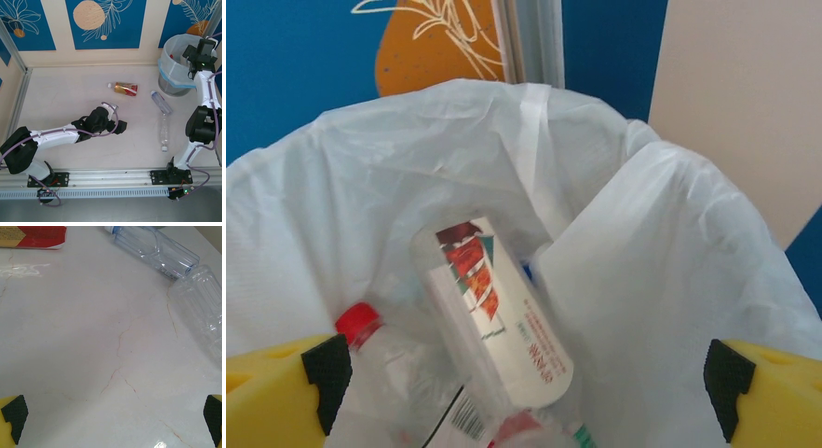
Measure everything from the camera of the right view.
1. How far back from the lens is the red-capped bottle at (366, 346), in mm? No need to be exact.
about 246 mm
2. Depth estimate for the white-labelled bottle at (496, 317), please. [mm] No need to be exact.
about 205 mm
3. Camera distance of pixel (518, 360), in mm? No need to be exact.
about 197 mm
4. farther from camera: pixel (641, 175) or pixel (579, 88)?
pixel (579, 88)
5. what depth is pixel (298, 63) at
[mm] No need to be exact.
about 236 mm
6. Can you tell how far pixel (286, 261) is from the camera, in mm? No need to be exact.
about 211 mm
